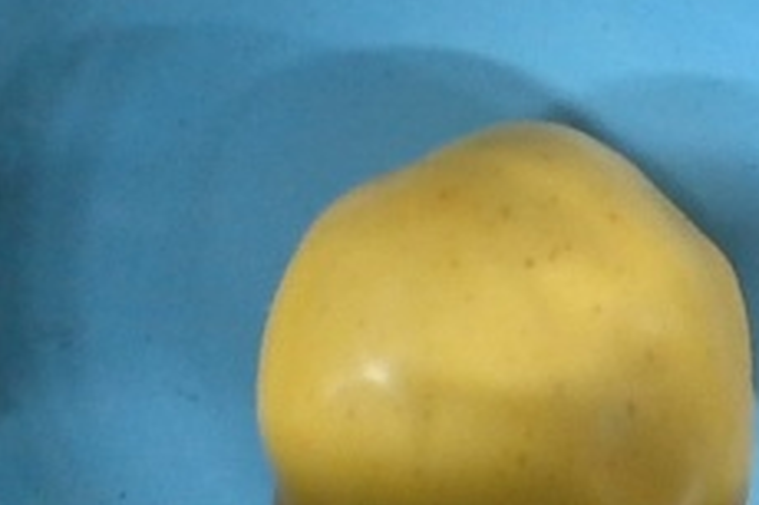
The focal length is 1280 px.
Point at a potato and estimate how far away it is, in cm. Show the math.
Position in the image: (503, 480)
Opposite edges: (275, 490), (747, 490)
Size in pixels = 747 − 275 = 472 px
True size ≈ 5.1 cm
Depth = focal length × true size ÷ size in pixels = 1280 × 5.1 ÷ 472 = 13.8 cm
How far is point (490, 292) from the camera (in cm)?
13.1
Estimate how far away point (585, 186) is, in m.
0.141
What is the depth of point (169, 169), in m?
0.166
